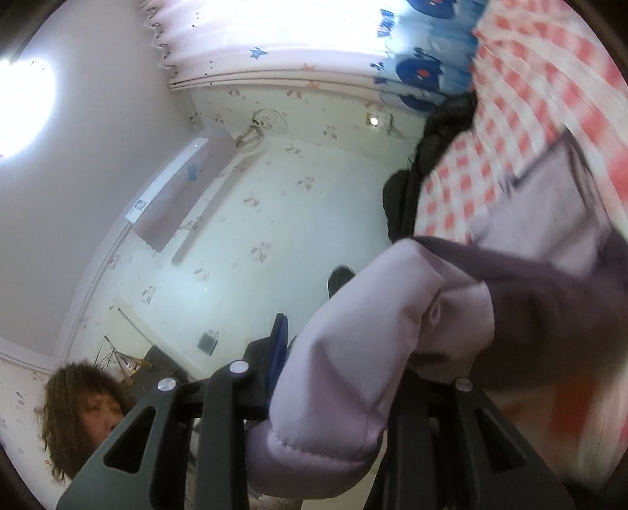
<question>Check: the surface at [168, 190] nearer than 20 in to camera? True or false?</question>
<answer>False.</answer>
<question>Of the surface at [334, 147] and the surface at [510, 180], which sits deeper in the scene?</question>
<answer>The surface at [334, 147].</answer>
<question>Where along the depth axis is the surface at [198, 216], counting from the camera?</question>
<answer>Approx. 53.1 in.</answer>
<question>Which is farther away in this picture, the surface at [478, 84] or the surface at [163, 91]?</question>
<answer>The surface at [163, 91].</answer>
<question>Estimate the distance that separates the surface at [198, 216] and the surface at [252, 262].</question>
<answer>Approx. 20.3 in.</answer>
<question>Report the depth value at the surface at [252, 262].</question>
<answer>Approx. 46.9 in.</answer>
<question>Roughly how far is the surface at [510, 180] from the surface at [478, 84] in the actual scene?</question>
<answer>Approx. 22.3 in.</answer>
